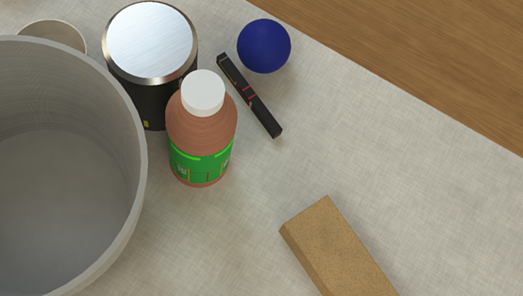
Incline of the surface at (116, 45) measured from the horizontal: 0°
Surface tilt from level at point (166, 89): 90°
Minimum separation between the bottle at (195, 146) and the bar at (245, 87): 4.1 centimeters
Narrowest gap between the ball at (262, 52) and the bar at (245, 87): 0.7 centimeters
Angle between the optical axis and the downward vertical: 20°
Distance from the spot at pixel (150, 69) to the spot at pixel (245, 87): 13.0 centimeters
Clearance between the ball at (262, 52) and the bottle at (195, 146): 6.7 centimeters
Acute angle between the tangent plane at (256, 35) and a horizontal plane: 23°
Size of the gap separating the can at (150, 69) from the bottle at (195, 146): 0.9 centimeters
